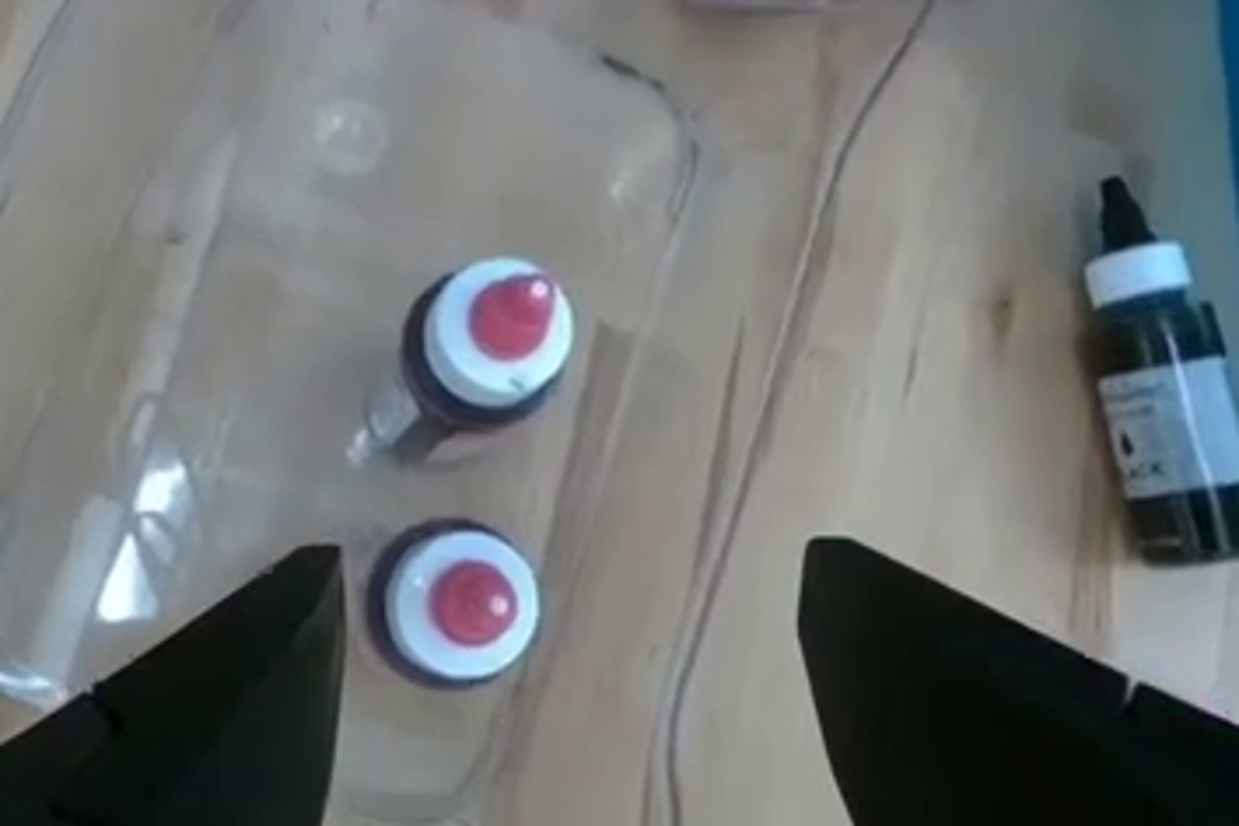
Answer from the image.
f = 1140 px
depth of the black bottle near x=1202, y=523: 325 millimetres
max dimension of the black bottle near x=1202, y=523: 119 millimetres
